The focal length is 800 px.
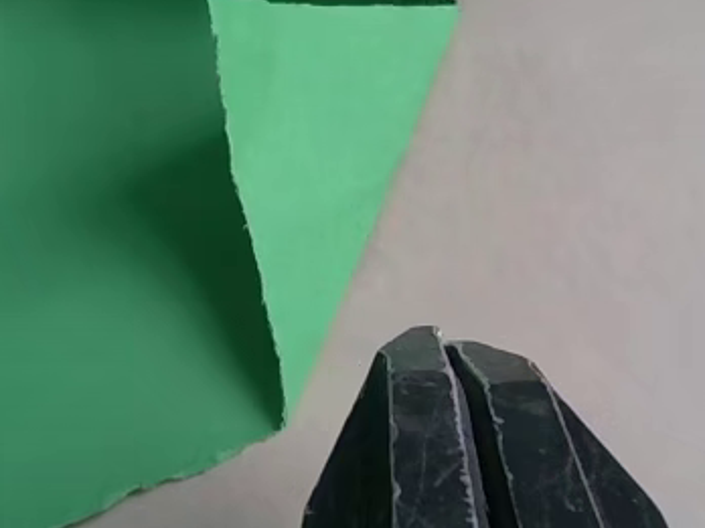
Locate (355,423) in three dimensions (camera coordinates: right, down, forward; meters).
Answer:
(0.000, 0.015, 0.075)

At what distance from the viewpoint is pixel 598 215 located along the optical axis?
0.480 feet

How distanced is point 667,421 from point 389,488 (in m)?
0.075

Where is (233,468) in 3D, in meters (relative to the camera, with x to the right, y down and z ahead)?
(-0.018, 0.031, 0.121)

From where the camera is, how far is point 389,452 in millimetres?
68

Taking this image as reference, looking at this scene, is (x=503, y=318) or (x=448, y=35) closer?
(x=503, y=318)

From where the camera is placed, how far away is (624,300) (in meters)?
0.136

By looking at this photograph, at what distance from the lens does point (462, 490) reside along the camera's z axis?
0.065 m

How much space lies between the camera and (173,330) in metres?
0.134

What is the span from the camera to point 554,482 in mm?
65

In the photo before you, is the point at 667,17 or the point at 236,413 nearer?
the point at 236,413

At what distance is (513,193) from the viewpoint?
15.1cm

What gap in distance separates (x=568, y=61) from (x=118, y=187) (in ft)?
0.312

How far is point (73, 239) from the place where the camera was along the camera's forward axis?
145 mm

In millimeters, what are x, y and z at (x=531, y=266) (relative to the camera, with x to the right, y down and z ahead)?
(32, 0, 142)

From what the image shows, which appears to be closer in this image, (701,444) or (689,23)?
(701,444)

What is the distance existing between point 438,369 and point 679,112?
0.104 m

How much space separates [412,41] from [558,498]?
0.114 m

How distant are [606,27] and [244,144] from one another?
91 mm

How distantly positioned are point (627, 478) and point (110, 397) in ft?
0.290

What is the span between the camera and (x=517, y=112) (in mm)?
160
